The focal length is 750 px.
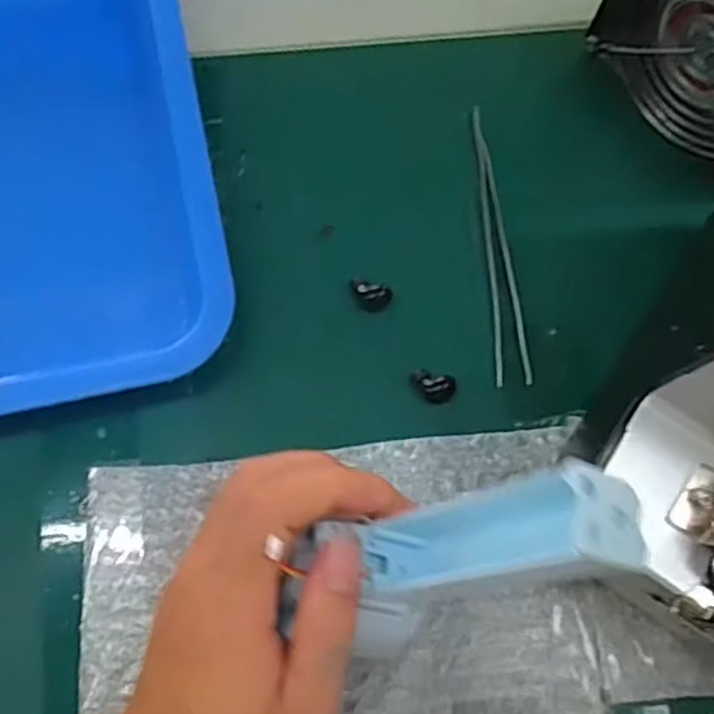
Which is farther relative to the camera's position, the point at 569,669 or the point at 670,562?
the point at 569,669

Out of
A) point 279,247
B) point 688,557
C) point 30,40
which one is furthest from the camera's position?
point 30,40

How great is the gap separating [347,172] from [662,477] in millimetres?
219

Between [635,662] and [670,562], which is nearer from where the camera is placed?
[670,562]

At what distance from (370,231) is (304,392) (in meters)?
0.087

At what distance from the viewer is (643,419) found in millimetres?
270

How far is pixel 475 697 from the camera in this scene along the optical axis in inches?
12.45

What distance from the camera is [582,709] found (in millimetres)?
319

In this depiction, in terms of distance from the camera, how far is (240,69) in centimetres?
40.3

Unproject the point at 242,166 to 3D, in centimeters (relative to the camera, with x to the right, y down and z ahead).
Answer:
(-5.9, -9.7, 38.4)

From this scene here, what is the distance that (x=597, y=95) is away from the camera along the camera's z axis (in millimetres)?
398

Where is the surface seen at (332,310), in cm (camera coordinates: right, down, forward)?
(-1.2, -2.2, 36.2)

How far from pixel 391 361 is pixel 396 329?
16mm

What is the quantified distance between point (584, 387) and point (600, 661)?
12.0cm

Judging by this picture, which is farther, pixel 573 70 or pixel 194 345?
pixel 573 70

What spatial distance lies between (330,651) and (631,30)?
319 mm

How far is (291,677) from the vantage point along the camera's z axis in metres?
0.244

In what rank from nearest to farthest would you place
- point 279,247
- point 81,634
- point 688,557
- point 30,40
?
point 688,557, point 81,634, point 279,247, point 30,40

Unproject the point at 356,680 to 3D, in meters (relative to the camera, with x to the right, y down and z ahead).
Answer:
(0.000, 0.135, 0.313)

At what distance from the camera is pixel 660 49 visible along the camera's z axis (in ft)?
1.186

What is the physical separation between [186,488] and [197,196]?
0.431 feet

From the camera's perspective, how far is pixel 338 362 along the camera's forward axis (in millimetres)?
359

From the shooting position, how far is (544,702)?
12.52 inches
